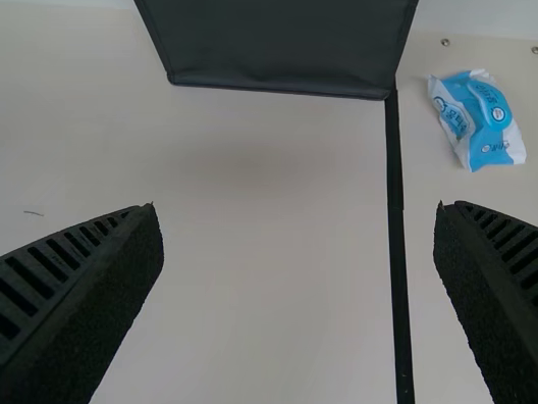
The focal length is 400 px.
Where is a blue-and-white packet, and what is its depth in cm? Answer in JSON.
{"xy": [477, 119], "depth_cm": 46.5}
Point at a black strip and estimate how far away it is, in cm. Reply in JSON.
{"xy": [396, 240], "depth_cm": 45.5}
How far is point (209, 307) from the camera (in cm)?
40.8
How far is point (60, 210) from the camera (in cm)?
44.0
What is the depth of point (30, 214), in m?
0.435
